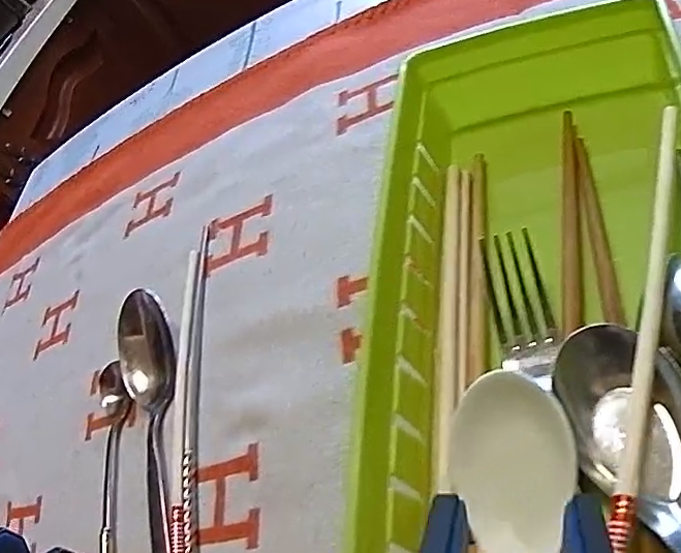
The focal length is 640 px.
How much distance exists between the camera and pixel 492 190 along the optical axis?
0.263 m

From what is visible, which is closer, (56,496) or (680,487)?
(680,487)

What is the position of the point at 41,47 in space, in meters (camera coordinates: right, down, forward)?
(-0.466, -0.343, 0.831)

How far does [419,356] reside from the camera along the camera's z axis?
0.701 feet

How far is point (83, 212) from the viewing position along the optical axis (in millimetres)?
497

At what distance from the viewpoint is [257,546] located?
0.753ft

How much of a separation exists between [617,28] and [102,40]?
968 millimetres

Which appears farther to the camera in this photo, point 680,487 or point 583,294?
point 583,294

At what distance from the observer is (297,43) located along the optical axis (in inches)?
17.89

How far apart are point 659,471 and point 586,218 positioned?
10.8 centimetres

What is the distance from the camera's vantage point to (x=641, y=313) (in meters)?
0.191

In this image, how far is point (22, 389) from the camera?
407 millimetres

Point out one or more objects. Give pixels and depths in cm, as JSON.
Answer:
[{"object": "white ceramic spoon", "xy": [517, 548], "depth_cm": 16.5}, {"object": "green tray", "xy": [408, 217], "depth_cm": 23.5}]

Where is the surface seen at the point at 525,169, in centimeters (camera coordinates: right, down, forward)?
(7.8, -4.7, 26.0)

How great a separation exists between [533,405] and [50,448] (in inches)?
11.90

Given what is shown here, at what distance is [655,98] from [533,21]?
6.4cm

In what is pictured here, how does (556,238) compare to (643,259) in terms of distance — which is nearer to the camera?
(643,259)

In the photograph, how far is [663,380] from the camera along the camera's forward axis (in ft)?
0.532
